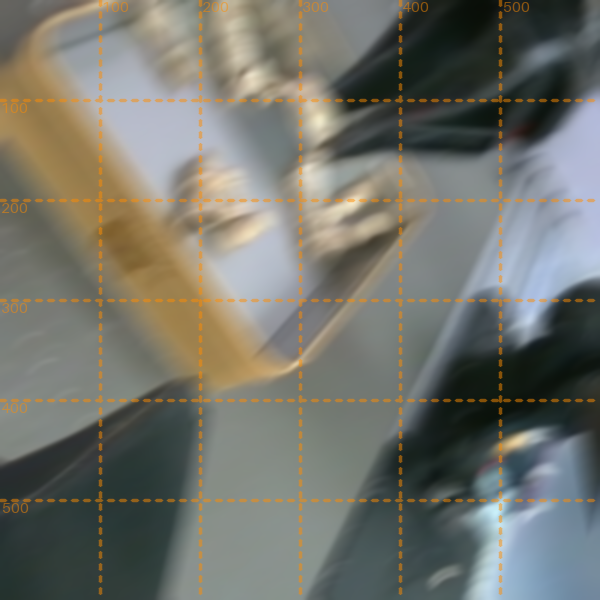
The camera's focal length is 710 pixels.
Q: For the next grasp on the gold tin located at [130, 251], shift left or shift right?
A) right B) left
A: B) left
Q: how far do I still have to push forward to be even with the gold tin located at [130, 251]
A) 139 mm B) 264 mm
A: A) 139 mm
